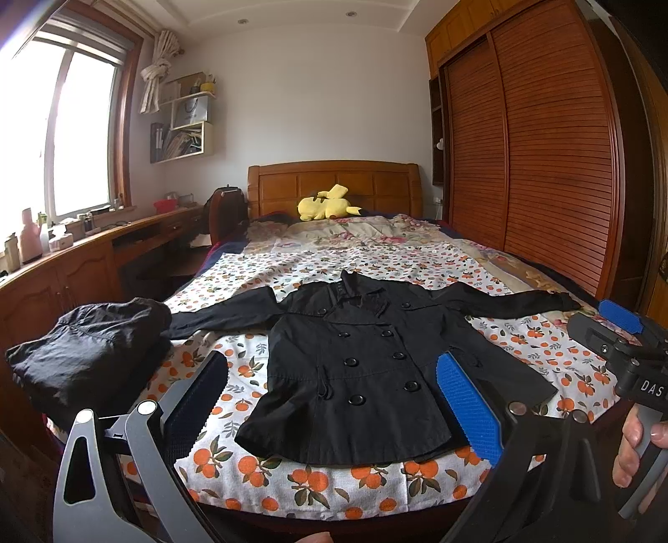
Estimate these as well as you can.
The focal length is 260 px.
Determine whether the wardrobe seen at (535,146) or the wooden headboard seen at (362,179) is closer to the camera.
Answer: The wardrobe.
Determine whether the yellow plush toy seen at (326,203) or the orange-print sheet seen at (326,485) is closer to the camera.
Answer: The orange-print sheet.
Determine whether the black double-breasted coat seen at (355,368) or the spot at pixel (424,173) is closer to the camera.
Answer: The black double-breasted coat seen at (355,368).
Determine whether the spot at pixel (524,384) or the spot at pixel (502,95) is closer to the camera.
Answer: The spot at pixel (524,384).
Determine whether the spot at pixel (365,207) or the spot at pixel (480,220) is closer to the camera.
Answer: The spot at pixel (480,220).
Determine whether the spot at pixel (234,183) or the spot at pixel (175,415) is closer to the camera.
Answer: The spot at pixel (175,415).
